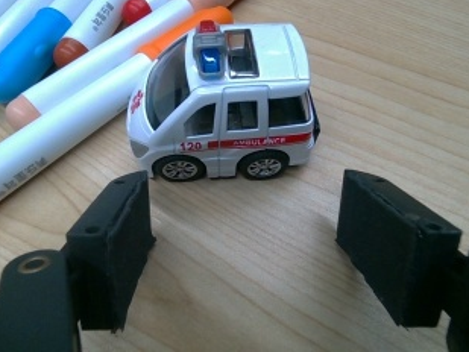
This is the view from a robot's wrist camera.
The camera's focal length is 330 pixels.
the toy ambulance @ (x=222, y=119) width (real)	58 mm
